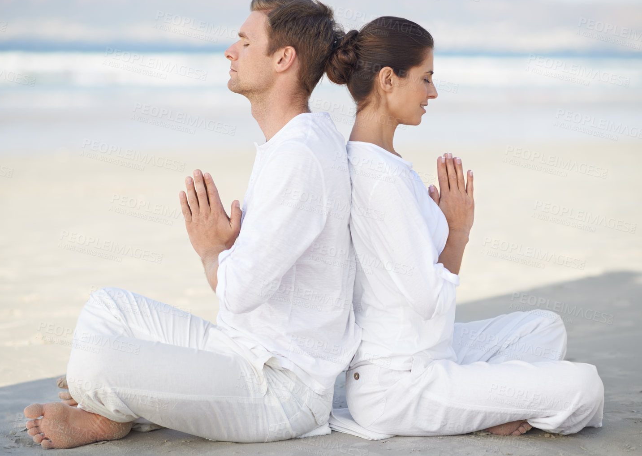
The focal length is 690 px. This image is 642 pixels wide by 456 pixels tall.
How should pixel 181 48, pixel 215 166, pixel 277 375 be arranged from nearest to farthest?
pixel 277 375 → pixel 215 166 → pixel 181 48

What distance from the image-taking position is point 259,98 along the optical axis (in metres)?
3.14

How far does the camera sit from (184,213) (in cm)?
290

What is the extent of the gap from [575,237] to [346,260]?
17.2 ft

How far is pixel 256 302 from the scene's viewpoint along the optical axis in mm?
2637

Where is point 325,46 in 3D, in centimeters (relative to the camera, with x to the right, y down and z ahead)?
(2, -82, 313)

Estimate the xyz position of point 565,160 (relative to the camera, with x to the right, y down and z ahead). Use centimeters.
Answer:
(433, -119, 1225)

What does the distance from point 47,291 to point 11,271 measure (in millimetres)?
765

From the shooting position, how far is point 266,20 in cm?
312

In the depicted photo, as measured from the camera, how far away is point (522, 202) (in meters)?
9.05

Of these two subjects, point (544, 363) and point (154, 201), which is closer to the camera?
point (544, 363)

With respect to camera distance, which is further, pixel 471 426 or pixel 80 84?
pixel 80 84

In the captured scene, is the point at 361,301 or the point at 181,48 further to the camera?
the point at 181,48

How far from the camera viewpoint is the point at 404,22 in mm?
3037

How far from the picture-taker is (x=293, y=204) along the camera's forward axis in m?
2.66

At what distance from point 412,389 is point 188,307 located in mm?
3059

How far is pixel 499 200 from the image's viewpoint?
30.3ft

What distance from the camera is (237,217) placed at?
2946 mm

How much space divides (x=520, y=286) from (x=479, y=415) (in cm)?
324

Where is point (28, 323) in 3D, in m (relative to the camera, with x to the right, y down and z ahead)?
(-2.15, 0.70, 5.09)

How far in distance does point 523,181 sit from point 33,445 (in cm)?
864

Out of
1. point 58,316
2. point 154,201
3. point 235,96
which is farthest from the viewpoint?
point 235,96

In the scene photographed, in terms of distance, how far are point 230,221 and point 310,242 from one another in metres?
0.42
